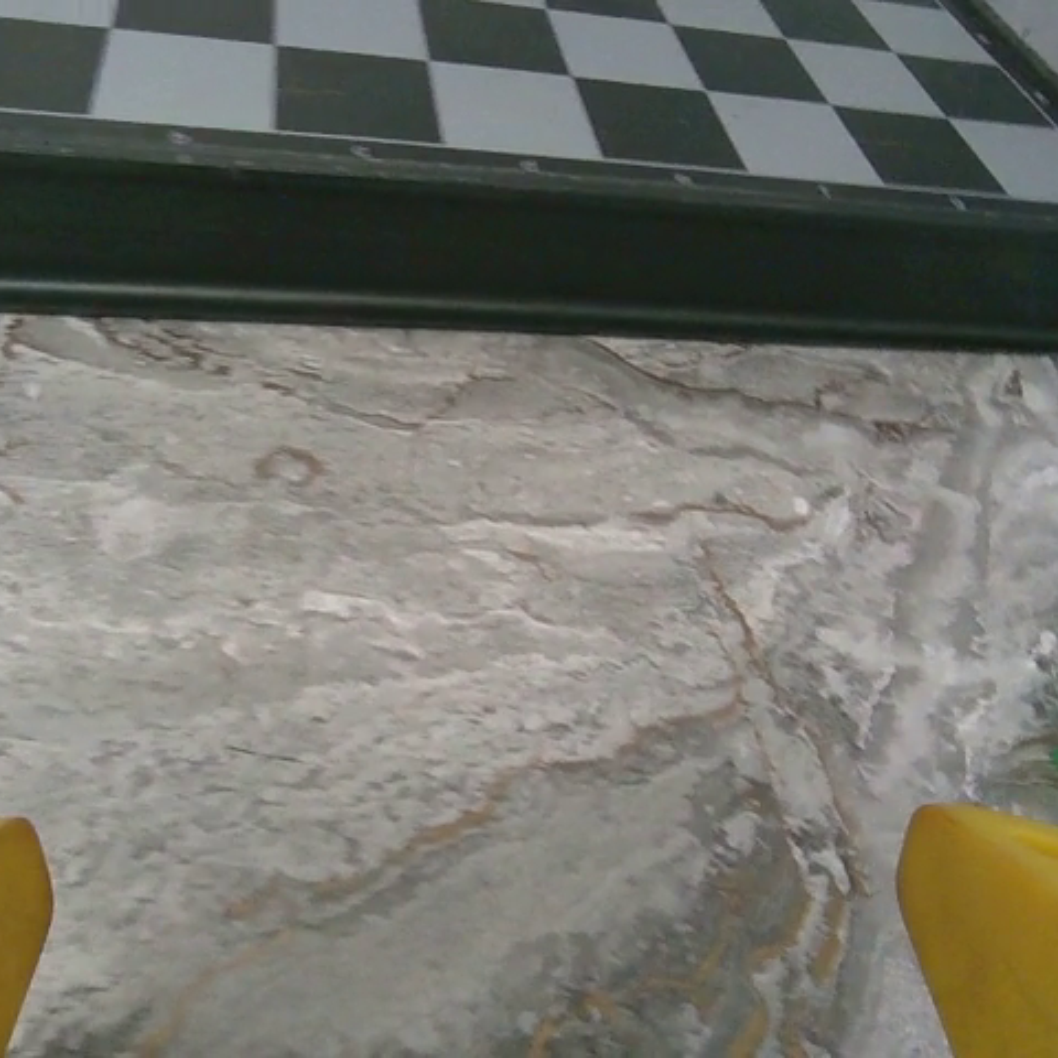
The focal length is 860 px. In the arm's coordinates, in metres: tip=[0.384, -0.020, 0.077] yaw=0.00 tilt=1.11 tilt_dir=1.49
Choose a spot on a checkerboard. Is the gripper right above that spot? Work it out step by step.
Checkerboard: at (463, 133)
Where the gripper would land: (422, 968)
Error right in the image ≈ 0.003 m
Error up in the image ≈ 0.176 m
Image right, in the arm's axes = (cos(yaw), sin(yaw)) = (cos(0.00), sin(0.00)) = (1.000, 0.000)
Image up, in the arm's axes = (-sin(yaw), cos(yaw)) = (0.000, 1.000)
Move = error right * image right + error up * image up = 0.003 * (1.000, 0.000) + 0.176 * (0.000, 1.000) = (0.003, 0.176) m
New position = tip + move = (0.384, -0.020) + (0.003, 0.176) = (0.387, 0.156) m
Length of the move = sqrt(0.003^2 + 0.176^2) = 0.176 m
Lined up (within 0.02 m)? 0.176 >= 0.02, so no
